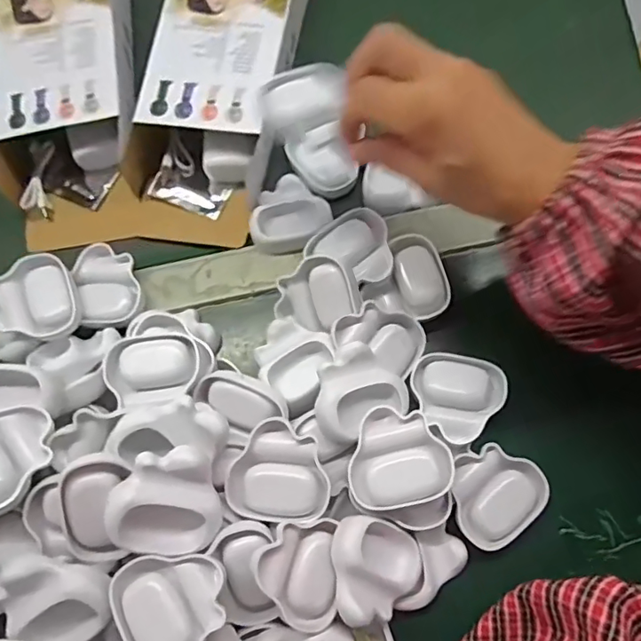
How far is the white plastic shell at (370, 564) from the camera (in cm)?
31.6
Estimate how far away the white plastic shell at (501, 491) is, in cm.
34.0
